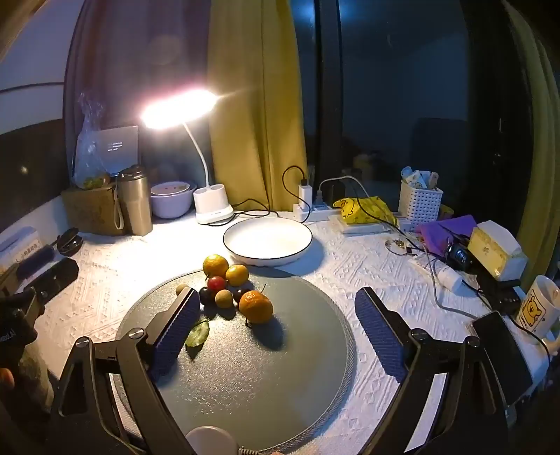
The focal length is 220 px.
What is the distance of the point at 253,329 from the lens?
0.822 feet

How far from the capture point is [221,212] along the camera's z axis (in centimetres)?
56.6

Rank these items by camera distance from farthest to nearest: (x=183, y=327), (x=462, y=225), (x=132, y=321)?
(x=462, y=225)
(x=132, y=321)
(x=183, y=327)

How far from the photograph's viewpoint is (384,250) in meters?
0.414

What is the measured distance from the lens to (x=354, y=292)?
31.1cm

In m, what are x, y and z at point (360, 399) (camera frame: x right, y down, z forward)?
(0.086, 0.176, 0.159)

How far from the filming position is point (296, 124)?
476mm

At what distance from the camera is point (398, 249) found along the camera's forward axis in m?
0.412

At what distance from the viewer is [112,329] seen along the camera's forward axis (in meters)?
0.218

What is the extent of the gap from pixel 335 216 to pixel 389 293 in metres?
0.272

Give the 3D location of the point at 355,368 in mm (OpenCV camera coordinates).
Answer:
(87, 156, 194)

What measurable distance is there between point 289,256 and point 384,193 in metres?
0.485

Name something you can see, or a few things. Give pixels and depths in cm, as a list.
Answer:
- round grey-green mat (308, 350): 22.1 cm
- empty white bowl (268, 242): 44.9 cm
- lit desk lamp (212, 203): 56.8 cm

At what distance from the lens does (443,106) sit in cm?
52.6

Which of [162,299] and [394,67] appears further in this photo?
[394,67]

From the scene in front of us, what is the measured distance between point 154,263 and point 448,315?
20.85 inches

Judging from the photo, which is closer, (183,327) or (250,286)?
(183,327)

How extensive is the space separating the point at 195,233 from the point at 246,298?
29.9 cm
